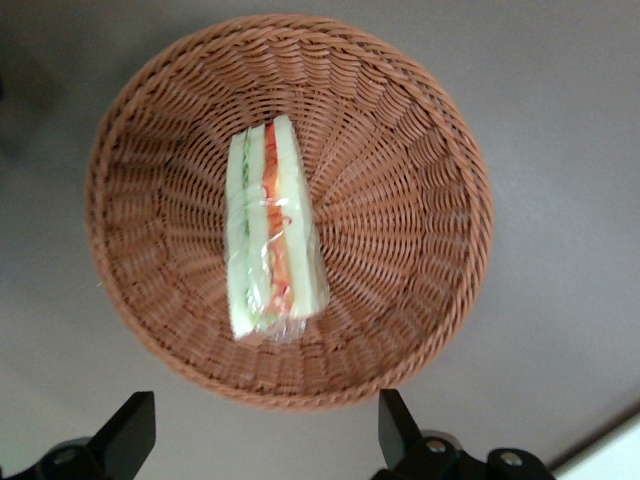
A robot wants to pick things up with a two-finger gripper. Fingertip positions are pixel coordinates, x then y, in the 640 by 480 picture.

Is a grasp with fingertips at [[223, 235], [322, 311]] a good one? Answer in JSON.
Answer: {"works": false, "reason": "slips"}

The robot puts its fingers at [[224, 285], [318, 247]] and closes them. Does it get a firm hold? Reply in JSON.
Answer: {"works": true}

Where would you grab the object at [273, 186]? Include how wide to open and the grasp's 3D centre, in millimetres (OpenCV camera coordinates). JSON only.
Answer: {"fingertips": [[219, 280], [322, 243]], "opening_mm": 69, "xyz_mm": [-32, 10, 236]}

